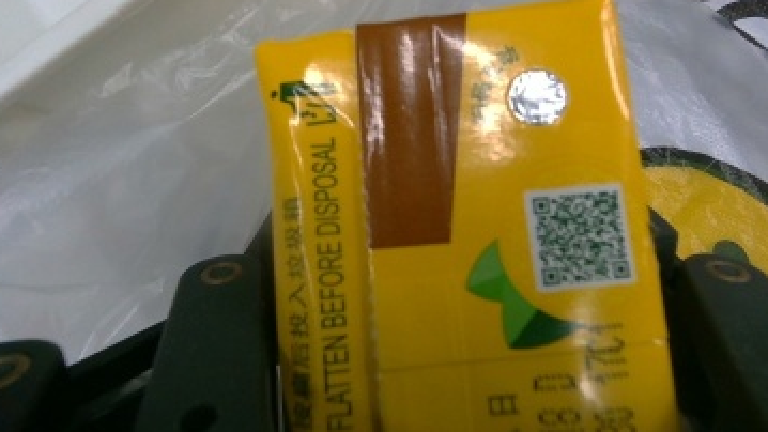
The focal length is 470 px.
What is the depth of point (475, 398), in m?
0.063
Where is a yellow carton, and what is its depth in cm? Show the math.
Location: (469, 315)
Edges: (276, 260), (647, 212)
Size in the image = √((647 − 276)² + (260 − 212)²) = 374 px
Actual size ≈ 5.3 cm
Depth = focal length × actual size / size in the image = 470 × 5.3 / 374 = 6.7 cm
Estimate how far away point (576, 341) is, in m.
0.063
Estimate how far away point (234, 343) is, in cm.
6.2
